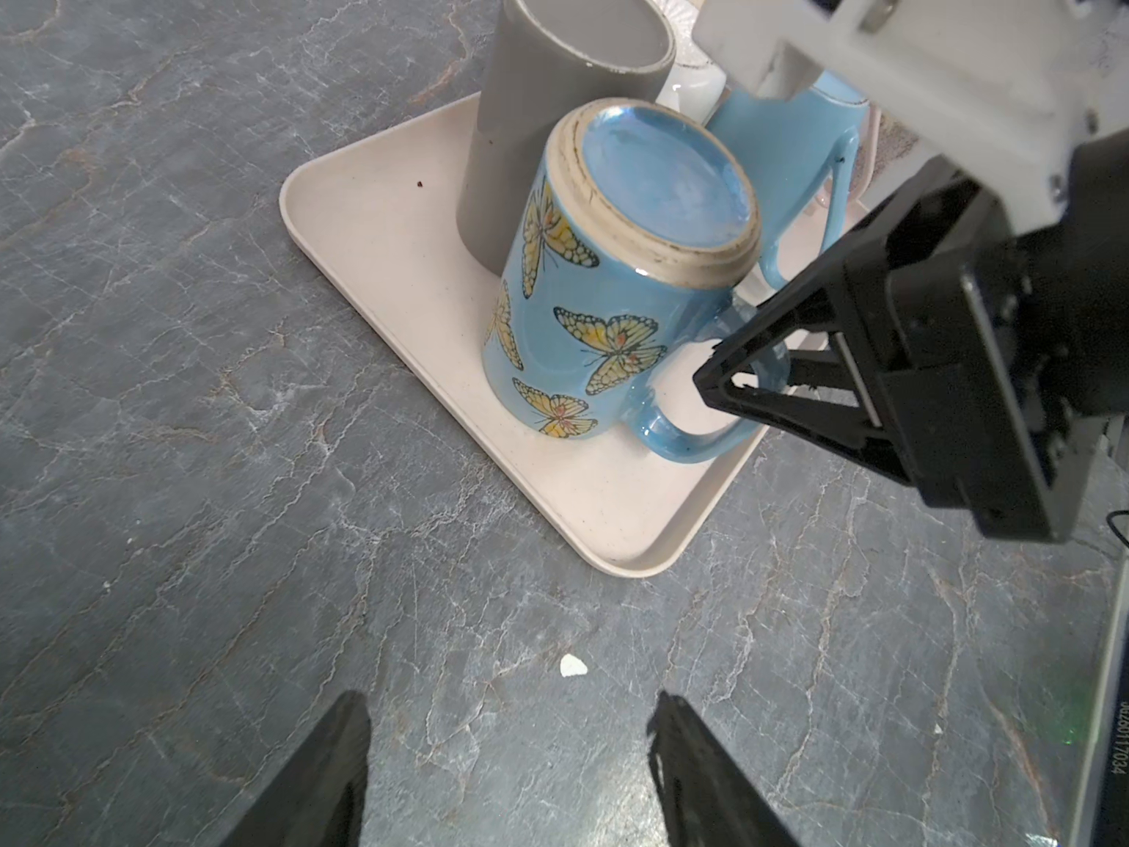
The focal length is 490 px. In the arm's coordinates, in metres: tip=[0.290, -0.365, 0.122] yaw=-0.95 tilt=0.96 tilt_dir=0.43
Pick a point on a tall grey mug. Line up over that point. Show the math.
Tall grey mug: pixel (576, 53)
Where the gripper would land: (435, 712)
Gap right in the picture ≈ 0.025 m
Gap up in the picture ≈ 0.210 m
Picture right, in the arm's axes = (cos(yaw), sin(yaw)) = (cos(-0.95), sin(-0.95)) = (0.582, -0.813)
Picture up, in the arm's axes = (-sin(yaw), cos(yaw)) = (0.813, 0.582)
Move = gap right · picture right + gap up · picture up = 0.025 · (0.582, -0.813) + 0.210 · (0.813, 0.582) = (0.185, 0.102) m
New position = tip + move = (0.290, -0.365) + (0.185, 0.102) = (0.475, -0.263) m
Distance to move = √(0.185² + 0.102²) = 0.211 m
Lined up to begin with (within 0.02 m)? 0.211 ≥ 0.02, so no
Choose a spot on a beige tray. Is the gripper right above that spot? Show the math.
Beige tray: pixel (625, 503)
Where the gripper would land: (435, 712)
Gap right in the picture ≈ 0.089 m
Gap up in the picture ≈ 0.086 m
Picture right, in the arm's axes = (cos(yaw), sin(yaw)) = (cos(-0.95), sin(-0.95)) = (0.582, -0.813)
Picture up, in the arm's axes = (-sin(yaw), cos(yaw)) = (0.813, 0.582)
Move = gap right · picture right + gap up · picture up = 0.089 · (0.582, -0.813) + 0.086 · (0.813, 0.582) = (0.122, -0.022) m
New position = tip + move = (0.290, -0.365) + (0.122, -0.022) = (0.412, -0.387) m
Distance to move = √(0.122² + (-0.022)²) = 0.124 m
Lined up (within 0.02 m)? 0.124 ≥ 0.02, so no
